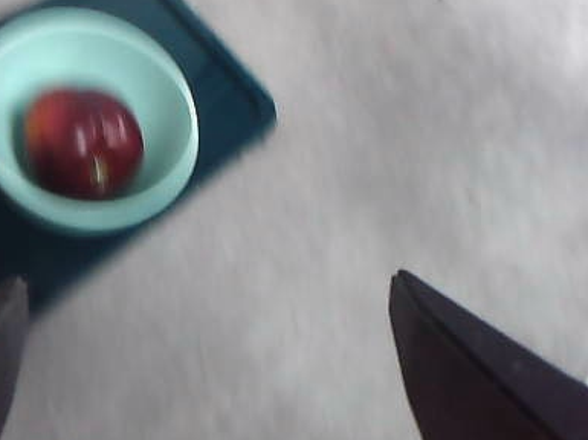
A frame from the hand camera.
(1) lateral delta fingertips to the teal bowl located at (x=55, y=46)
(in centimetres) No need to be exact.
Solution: 9 centimetres to the left to line up with the teal bowl located at (x=55, y=46).
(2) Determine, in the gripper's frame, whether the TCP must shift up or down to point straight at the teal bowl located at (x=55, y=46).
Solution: For pointing at the teal bowl located at (x=55, y=46), the required vertical shift in the gripper's frame is down.
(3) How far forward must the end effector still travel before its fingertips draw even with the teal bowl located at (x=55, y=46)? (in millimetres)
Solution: Still 291 millimetres.
